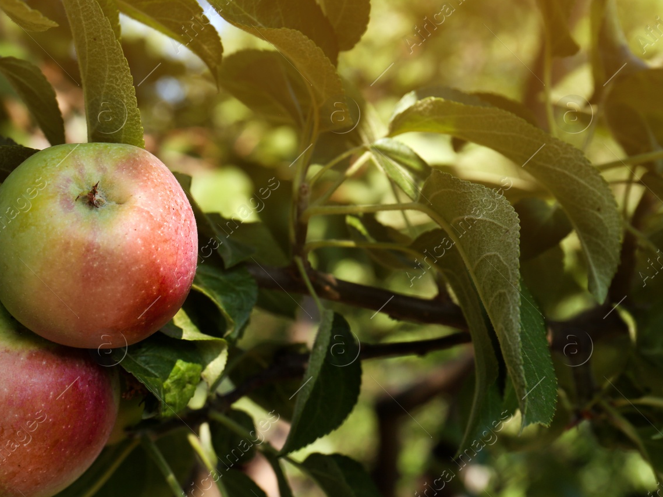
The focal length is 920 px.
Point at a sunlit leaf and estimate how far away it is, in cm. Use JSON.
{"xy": [541, 166], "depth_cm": 32.4}
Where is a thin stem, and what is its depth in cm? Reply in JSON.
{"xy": [362, 209], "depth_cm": 34.1}
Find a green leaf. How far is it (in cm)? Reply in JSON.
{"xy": [486, 256], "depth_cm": 27.7}
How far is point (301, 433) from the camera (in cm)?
32.3
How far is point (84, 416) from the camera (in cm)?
28.6
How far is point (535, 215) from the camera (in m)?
0.398
